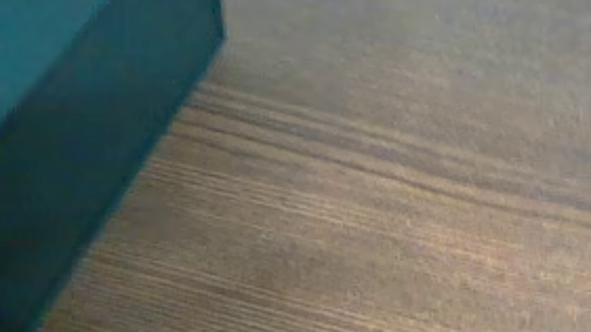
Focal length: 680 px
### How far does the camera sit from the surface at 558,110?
32.3 cm

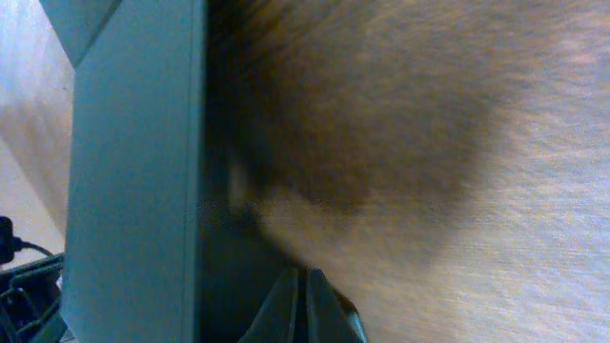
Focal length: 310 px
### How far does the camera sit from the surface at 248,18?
11.1 cm

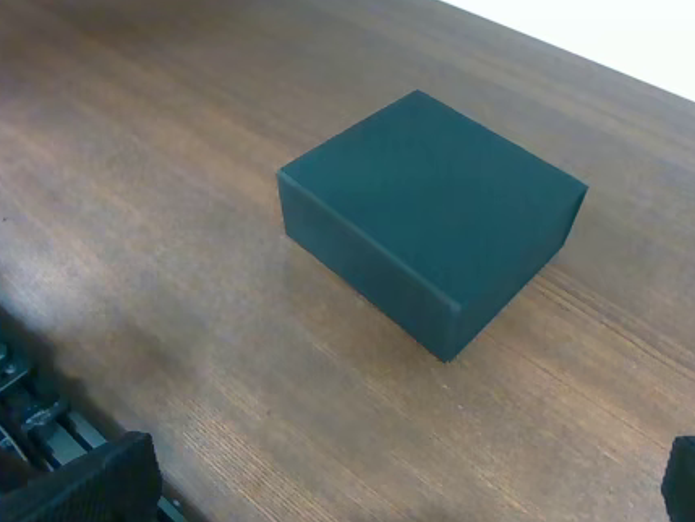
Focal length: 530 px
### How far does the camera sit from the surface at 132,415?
42.0 cm

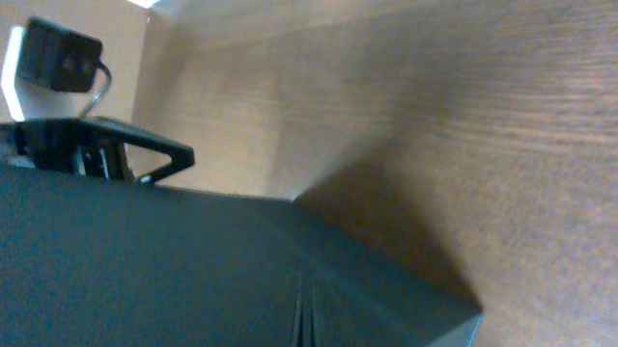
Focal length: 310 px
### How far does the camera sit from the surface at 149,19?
79.8 cm

